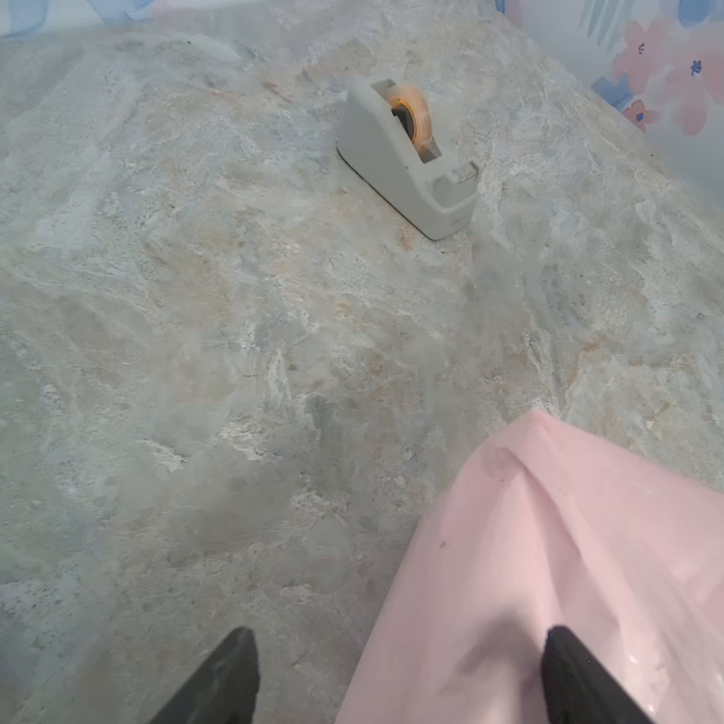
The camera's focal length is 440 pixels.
**Question:** how much do we shift the wrist sideways to center the fingers on the paper at column 567, row 539
I need it in inches.
**Answer:** Right by 1.6 inches.

**Question:** Depth reading at the paper at column 567, row 539? I need it in inches.
**Answer:** Around 4.3 inches.

**Question:** Gripper frame: the paper at column 567, row 539's up/down offset from the tool axis? I need it in inches.
**Answer:** Up by 0.4 inches.

